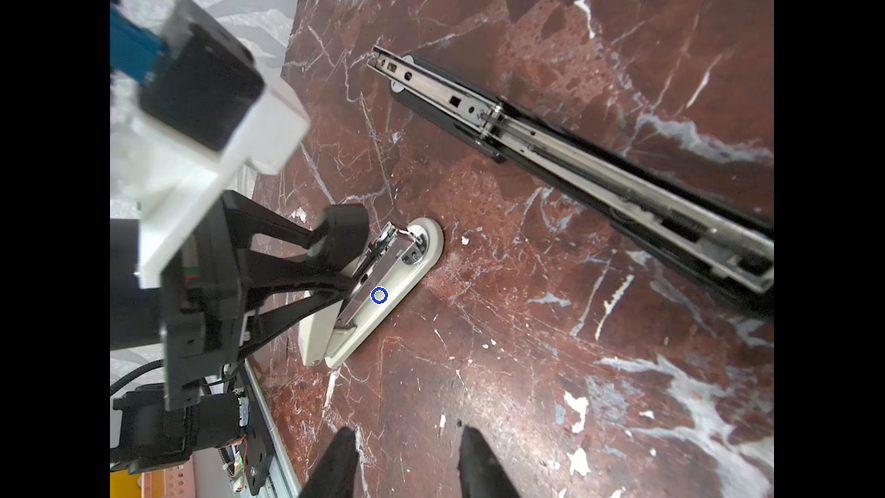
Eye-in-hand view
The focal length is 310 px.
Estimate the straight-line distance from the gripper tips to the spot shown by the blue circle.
Approximately 6.1 in.

